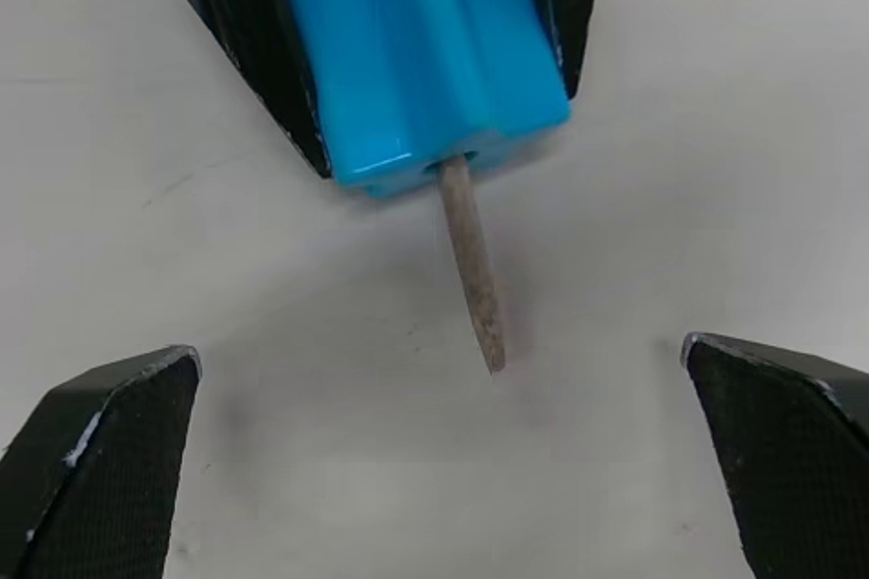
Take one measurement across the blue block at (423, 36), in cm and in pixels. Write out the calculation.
Real size ≈ 3.2 cm
Endpoints: (312, 68), (532, 6)
Size in the image = √((532 - 312)² + (68 - 6)²) = 229 px
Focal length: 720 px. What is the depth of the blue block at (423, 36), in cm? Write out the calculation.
Depth = focal length × real size / size in the image = 720 × 3.2 / 229 = 10.1 cm
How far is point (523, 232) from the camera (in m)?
0.113
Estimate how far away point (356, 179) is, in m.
0.100
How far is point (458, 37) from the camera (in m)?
0.094
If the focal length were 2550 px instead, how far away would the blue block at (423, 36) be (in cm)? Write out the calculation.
Depth = focal length × real size / size in the image = 2550 × 3.2 / 229 = 35.6 cm
